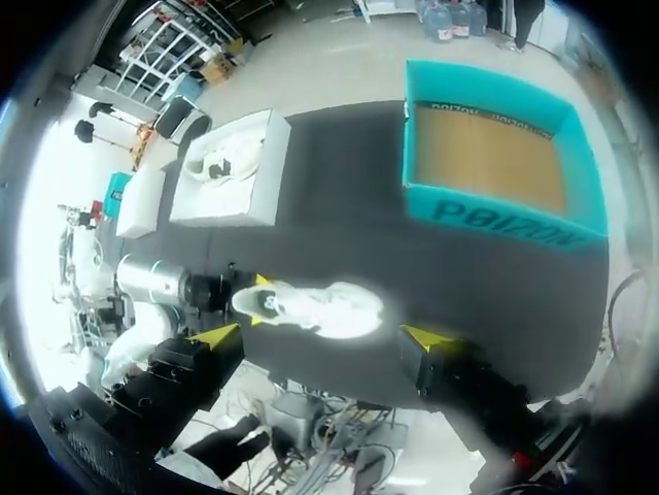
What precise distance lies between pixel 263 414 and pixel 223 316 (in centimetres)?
145.9

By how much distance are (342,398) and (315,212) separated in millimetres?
1084

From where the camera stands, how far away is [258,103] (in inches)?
68.04

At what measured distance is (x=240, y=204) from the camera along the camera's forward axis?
57.8 cm

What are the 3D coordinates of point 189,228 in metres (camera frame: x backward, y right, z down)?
(-0.676, -0.477, -0.072)

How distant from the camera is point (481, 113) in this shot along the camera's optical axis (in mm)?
327

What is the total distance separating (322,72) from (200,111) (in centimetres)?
111.2

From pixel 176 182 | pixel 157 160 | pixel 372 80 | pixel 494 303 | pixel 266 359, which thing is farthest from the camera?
pixel 157 160

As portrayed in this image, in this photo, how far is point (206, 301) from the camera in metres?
0.36

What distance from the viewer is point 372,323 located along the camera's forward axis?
0.36 metres

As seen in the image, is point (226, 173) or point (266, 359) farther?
point (226, 173)

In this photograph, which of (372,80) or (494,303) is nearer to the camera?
(494,303)

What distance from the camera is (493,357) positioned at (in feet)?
0.97

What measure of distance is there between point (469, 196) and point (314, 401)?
1.31 metres

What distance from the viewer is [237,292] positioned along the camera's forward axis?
44.5 centimetres

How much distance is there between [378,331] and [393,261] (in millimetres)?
142

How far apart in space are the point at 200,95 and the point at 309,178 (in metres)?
3.52

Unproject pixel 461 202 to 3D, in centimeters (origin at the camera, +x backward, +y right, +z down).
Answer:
(-24.9, 19.0, -6.3)

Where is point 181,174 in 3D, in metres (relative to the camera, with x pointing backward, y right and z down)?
(-0.591, -0.475, -0.248)

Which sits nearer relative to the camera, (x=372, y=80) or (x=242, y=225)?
(x=242, y=225)

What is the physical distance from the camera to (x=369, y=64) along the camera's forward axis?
1.32 m

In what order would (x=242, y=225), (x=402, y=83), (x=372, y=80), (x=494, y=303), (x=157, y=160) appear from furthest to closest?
(x=157, y=160), (x=372, y=80), (x=402, y=83), (x=242, y=225), (x=494, y=303)

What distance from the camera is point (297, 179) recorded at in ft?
1.68
